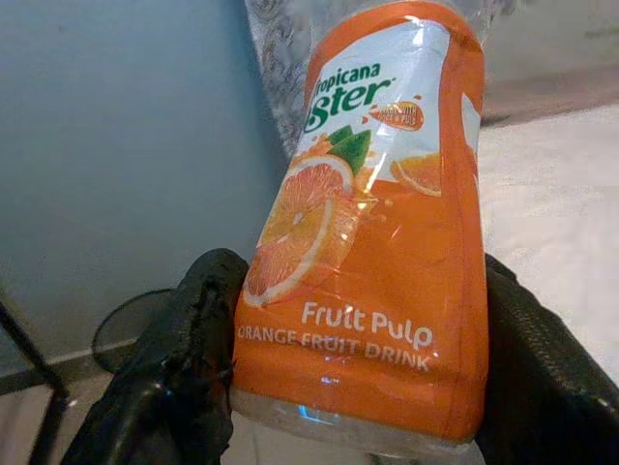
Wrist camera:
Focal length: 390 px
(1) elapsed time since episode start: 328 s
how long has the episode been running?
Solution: It has been running for 328 s.
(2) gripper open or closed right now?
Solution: It's partly open, with the fingers on either side of a bottle.
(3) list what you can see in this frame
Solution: drink bottle, black gripper fingers, wall, pale surface, floor
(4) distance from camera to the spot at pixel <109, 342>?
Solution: Maybe 1007 millimetres.
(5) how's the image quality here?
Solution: dim lighting, a bit soft, label readable
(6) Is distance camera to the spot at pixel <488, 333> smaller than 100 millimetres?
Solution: Yep.
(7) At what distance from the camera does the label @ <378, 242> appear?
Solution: Its depth is about 70 millimetres.
